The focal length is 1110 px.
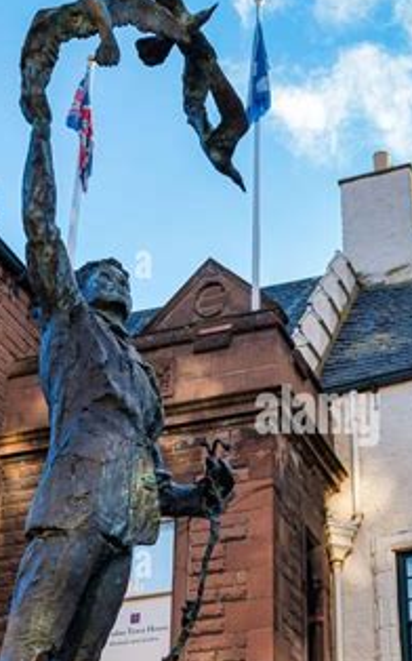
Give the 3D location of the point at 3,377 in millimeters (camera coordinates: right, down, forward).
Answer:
(-2669, 650, 15020)

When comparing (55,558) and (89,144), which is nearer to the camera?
(55,558)

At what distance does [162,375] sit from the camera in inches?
565

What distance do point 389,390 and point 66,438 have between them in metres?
10.9

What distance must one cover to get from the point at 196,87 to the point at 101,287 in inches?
47.5

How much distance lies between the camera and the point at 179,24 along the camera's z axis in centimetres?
604

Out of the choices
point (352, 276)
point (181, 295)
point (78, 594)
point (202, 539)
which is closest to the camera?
point (78, 594)

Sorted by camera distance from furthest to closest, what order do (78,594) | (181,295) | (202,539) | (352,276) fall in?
(352,276) > (181,295) > (202,539) > (78,594)

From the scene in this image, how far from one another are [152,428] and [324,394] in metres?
10.4

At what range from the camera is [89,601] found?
523 cm

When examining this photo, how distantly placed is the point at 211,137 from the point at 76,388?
66.4 inches

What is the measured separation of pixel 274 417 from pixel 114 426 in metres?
8.08

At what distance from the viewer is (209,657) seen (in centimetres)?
1193

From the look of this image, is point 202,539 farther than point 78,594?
Yes

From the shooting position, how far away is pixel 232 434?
13.5 metres

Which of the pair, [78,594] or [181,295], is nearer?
[78,594]

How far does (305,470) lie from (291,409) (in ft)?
3.46

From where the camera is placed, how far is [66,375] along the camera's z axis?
580 cm

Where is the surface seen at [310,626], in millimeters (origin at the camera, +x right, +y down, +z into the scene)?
(1272, 3648, 13339)

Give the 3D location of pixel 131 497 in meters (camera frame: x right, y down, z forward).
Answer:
(-0.37, 0.83, 5.52)

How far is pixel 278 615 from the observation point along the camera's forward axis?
1203 cm

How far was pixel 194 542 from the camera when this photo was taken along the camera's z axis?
13.1 meters

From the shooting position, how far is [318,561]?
14.3 metres
